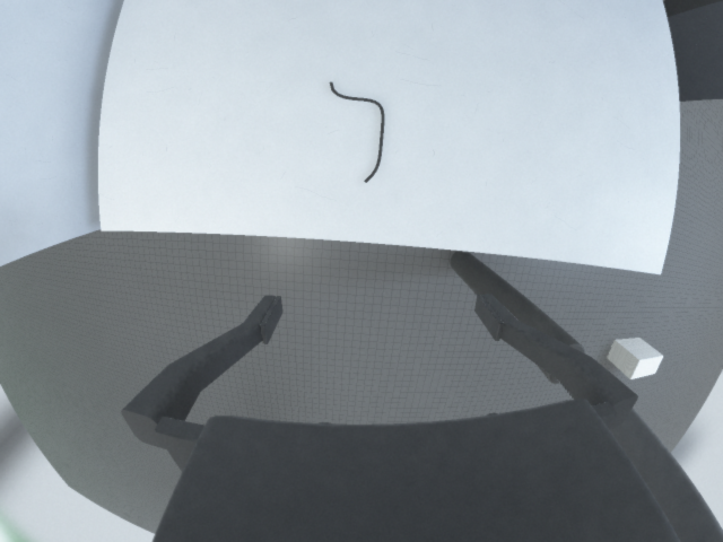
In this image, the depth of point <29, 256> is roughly 105.2 cm.
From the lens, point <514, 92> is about 32.3 cm away.
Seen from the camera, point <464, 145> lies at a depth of 34.9 cm.
